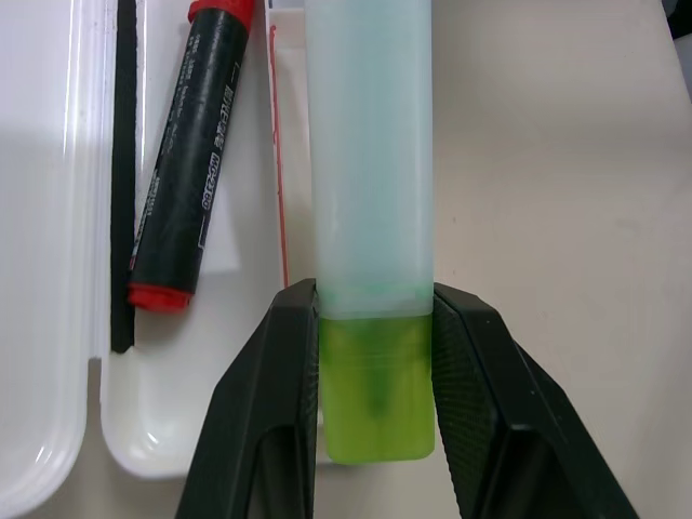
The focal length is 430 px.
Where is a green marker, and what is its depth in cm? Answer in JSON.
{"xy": [371, 216], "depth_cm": 8.6}
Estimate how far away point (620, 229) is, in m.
0.139
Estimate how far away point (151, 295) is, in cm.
12.0
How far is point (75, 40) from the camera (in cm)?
13.3
